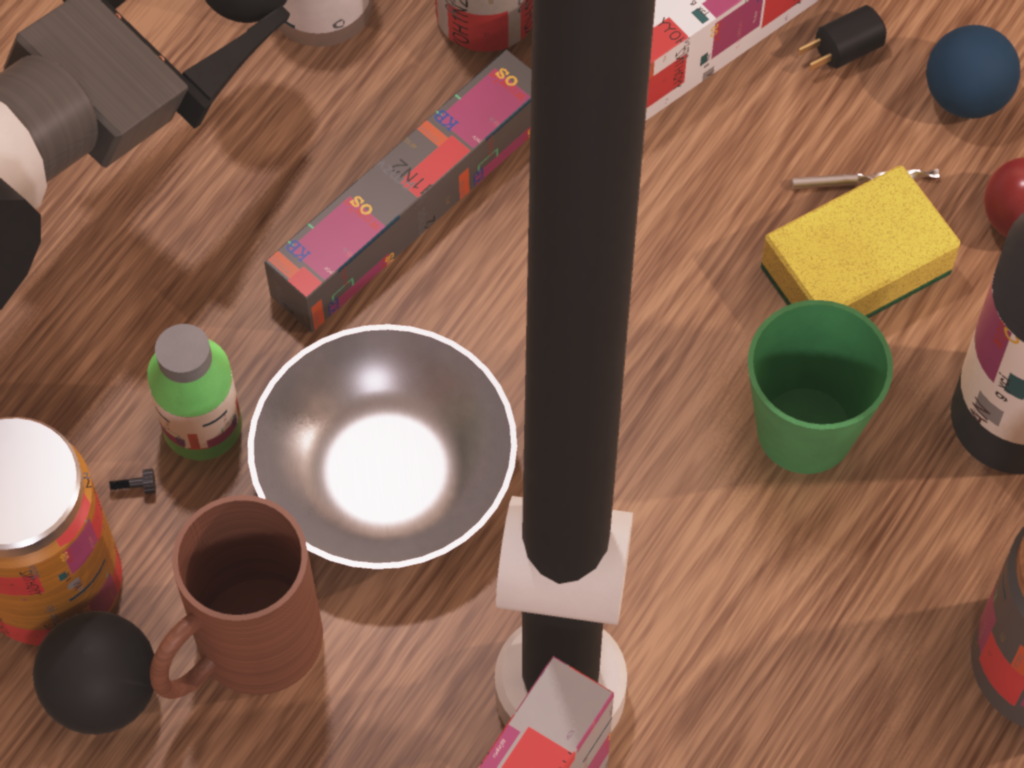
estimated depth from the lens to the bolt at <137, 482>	1.48 m
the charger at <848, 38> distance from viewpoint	1.60 m
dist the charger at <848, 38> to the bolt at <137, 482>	0.51 m
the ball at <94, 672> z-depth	1.38 m
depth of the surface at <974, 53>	1.55 m
